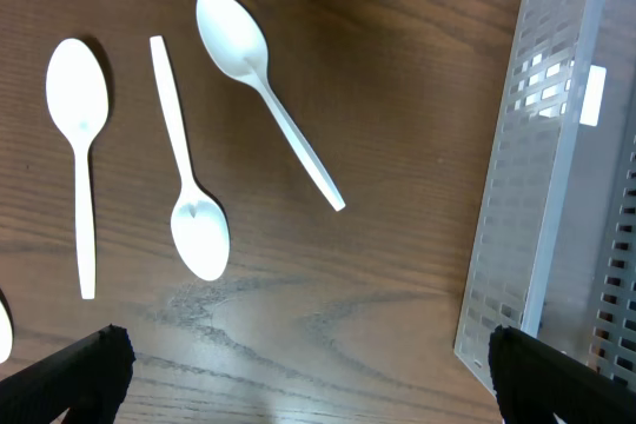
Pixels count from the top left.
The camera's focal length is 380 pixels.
If the image were spun half a turn in its own plane, would the white spoon seen at [229, 30] lie to the right or left of the white plastic utensil handle seen at [85, 216]? left
If the white plastic utensil handle seen at [85, 216] were pushed sideways until it fit snugly against the white spoon seen at [229, 30], which way would it travel in the photo, left or right? right
Which is nearer to bumping into the bottom border of the picture: the white spoon seen at [229, 30] or the white plastic utensil handle seen at [85, 216]? the white plastic utensil handle
